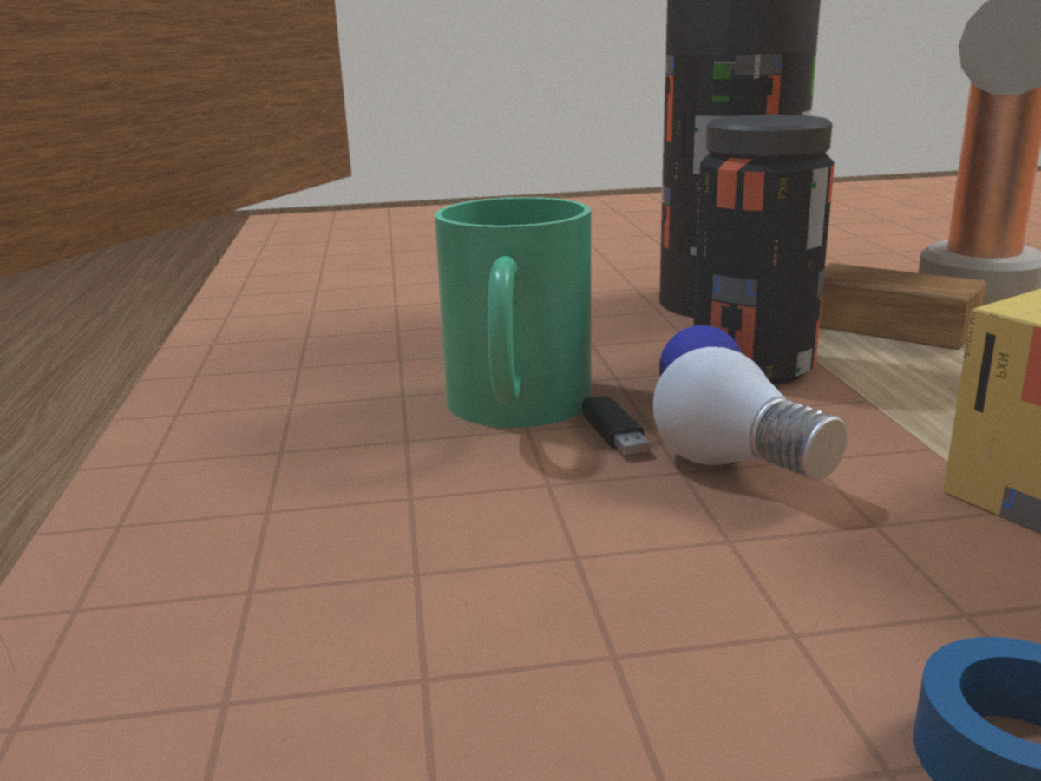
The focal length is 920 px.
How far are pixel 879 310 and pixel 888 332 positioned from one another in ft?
0.046

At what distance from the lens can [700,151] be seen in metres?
0.541

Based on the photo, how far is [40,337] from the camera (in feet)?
8.984

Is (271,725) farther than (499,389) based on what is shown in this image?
No

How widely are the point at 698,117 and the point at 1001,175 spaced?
0.180 m

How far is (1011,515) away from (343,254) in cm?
57.0

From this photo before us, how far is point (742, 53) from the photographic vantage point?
51.3 cm

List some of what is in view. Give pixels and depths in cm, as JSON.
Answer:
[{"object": "block", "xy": [900, 305], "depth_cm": 51.9}, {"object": "mug", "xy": [537, 309], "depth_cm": 40.9}]

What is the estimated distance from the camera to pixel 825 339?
53.2 cm

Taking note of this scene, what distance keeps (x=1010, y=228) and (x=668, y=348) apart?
26.1cm

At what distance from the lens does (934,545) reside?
324mm

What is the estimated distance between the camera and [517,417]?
0.427 m

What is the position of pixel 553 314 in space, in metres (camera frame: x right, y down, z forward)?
(0.015, -0.034, 0.413)

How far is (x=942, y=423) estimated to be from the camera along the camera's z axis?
418 mm

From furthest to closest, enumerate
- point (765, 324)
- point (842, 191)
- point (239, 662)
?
point (842, 191) > point (765, 324) > point (239, 662)

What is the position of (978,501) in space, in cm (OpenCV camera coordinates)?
(17.2, 4.1, 34.6)

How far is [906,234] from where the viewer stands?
2.556 ft

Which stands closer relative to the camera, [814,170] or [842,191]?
[814,170]
